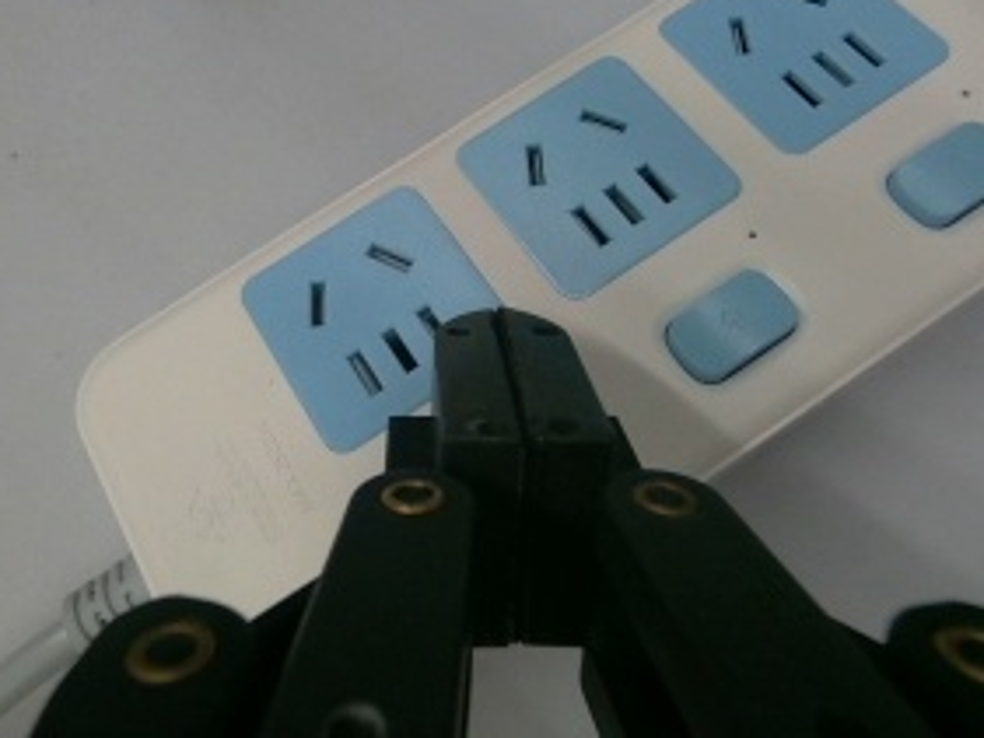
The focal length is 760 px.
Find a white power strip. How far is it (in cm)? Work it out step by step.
Position in the image: (653, 229)
Opposite edges: (495, 101), (726, 464)
Size in the image = √((726 - 495)² + (464 - 101)²) = 430 px
True size ≈ 6.9 cm
Depth = focal length · true size / size in the image = 760 · 6.9 / 430 = 12.2 cm
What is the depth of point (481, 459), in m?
0.074
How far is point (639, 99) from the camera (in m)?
0.125
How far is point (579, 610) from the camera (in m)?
0.078
